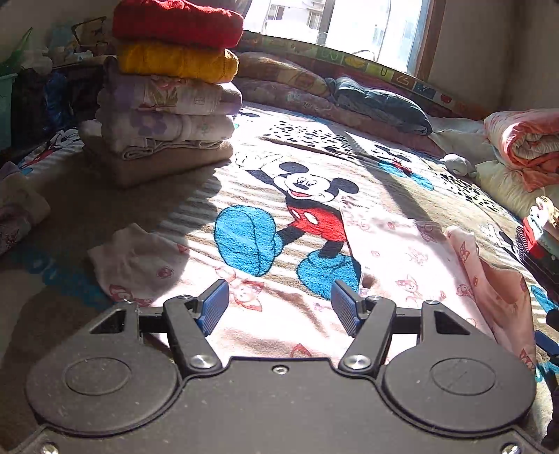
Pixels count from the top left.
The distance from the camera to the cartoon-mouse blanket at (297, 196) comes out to 0.32 meters.
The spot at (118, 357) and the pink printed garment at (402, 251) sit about 0.28 meters from each other.
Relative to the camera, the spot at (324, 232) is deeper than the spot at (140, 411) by 0.23 meters.
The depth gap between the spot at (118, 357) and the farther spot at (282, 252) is 0.18 meters.
